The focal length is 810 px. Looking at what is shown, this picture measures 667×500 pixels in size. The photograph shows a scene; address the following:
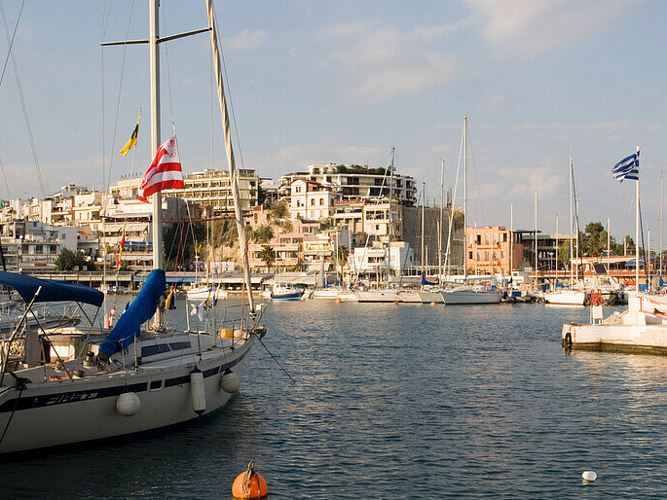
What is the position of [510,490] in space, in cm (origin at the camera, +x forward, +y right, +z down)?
(1730, 378, 515)

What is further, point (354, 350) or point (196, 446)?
point (354, 350)

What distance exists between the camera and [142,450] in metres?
19.8

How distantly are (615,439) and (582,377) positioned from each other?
42.3 feet

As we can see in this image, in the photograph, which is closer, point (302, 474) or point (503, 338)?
point (302, 474)

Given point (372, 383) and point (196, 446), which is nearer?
point (196, 446)

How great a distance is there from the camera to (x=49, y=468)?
1785cm

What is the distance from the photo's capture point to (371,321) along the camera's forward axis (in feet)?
246

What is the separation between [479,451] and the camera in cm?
2087

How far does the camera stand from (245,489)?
16466 millimetres

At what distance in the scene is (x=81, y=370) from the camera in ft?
63.0

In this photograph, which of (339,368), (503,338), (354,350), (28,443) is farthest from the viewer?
(503,338)

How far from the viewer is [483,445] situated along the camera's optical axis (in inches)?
852

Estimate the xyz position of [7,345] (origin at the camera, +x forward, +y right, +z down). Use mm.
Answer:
(17912, -7270, 2140)

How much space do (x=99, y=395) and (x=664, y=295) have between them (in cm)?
4786

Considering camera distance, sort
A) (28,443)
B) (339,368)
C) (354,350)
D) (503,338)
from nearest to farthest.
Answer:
(28,443), (339,368), (354,350), (503,338)

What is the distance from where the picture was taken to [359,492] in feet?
56.1

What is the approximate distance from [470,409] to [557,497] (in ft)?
34.2

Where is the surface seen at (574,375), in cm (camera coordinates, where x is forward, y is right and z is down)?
(3569, 1056, 553)

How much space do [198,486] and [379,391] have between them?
48.3 feet

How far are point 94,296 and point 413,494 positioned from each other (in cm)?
967

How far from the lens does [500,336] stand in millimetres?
57779

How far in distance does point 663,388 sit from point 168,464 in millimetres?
21145
